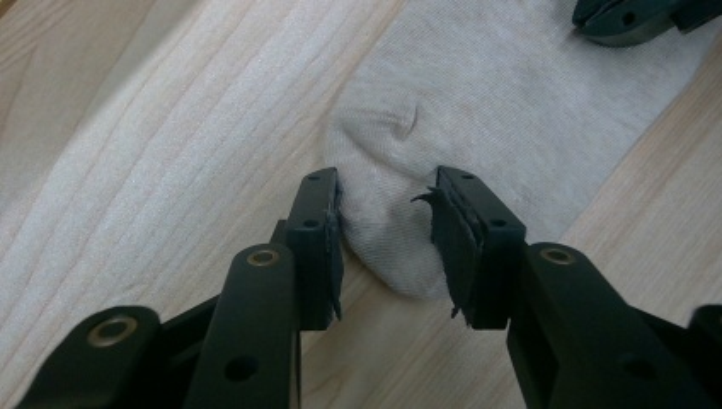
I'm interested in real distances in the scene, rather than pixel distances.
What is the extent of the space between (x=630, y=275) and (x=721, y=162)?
0.05 metres

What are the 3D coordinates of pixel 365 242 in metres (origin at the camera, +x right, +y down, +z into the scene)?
(0.001, 0.010, 0.097)

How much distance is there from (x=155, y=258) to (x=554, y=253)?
0.11 meters

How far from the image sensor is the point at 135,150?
0.363 feet

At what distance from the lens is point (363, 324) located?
11.1 centimetres

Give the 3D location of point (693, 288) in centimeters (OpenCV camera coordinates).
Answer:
(10.5, 2.6, 11.6)

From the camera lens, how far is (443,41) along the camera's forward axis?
103mm

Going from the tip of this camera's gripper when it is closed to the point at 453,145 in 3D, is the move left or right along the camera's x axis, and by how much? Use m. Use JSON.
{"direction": "right", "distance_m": 0.020}

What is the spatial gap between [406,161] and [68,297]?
0.10m

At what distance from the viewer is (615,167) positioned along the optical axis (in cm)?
11.3

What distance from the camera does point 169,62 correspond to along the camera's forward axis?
0.11m

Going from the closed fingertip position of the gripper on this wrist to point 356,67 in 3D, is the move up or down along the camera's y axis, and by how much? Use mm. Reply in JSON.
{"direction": "up", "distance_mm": 38}

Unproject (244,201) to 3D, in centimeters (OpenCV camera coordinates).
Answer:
(-3.5, -0.1, 11.1)

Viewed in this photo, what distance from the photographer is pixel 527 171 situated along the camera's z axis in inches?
4.02

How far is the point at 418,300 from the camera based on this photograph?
0.366ft

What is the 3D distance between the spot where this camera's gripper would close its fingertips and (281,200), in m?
0.03

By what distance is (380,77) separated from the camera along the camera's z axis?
10.2 cm

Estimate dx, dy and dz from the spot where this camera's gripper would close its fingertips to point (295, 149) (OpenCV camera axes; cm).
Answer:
(-2.5, -1.2, 0.5)

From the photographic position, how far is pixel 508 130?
101mm

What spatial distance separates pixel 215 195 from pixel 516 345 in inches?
3.51

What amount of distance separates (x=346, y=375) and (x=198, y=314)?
59 mm

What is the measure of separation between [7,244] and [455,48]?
0.14m
